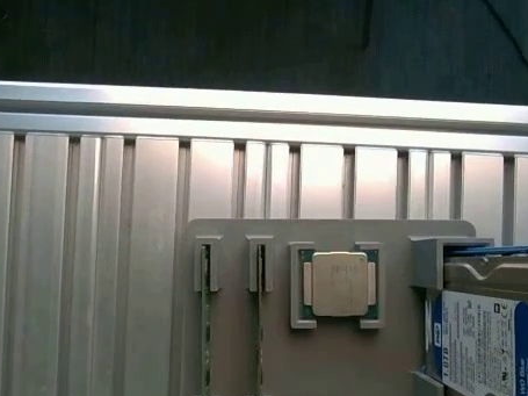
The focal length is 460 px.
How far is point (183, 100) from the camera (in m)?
0.330
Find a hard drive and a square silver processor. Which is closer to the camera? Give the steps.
Hard drive: pixel (520, 357), depth ≈ 21.3 cm
Square silver processor: pixel (340, 273), depth ≈ 30.8 cm
Compare the depths: 21.3 < 30.8
Answer: hard drive
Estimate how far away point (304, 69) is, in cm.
119.7
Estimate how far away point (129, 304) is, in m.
0.324
